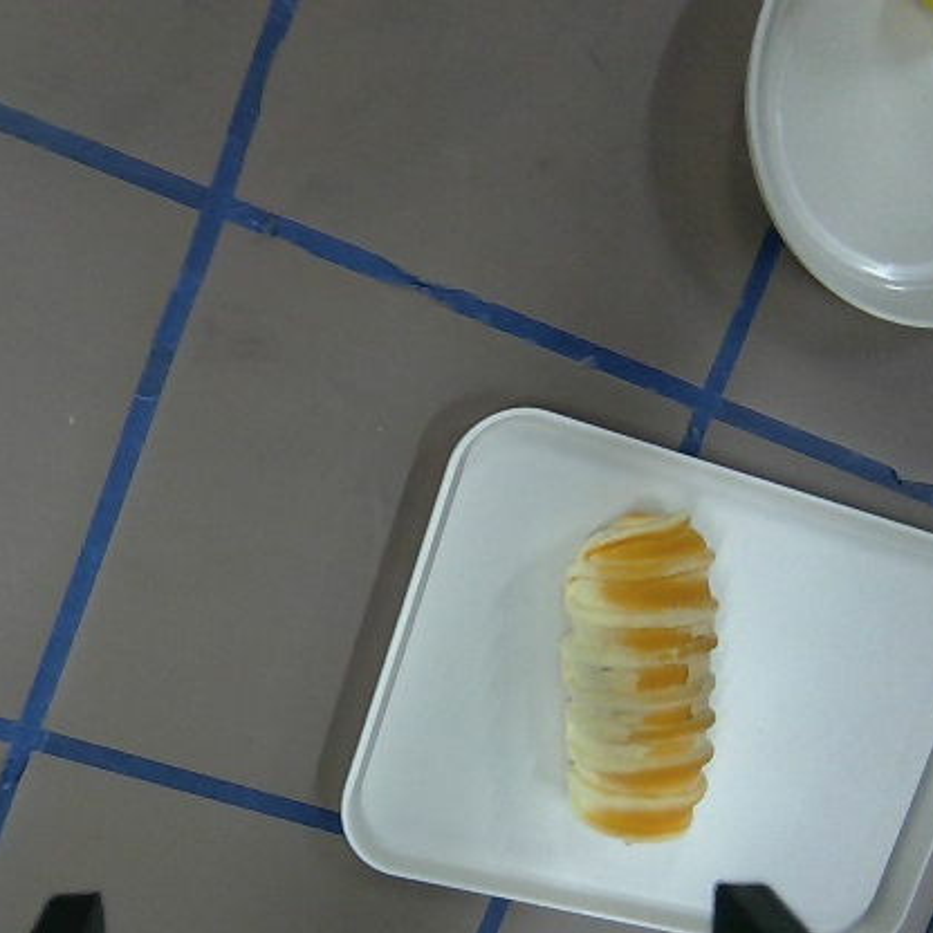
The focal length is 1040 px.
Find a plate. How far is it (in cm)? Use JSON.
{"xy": [866, 626], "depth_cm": 50.6}
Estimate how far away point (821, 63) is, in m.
0.443
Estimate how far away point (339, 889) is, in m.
0.484
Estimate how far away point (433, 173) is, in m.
0.433
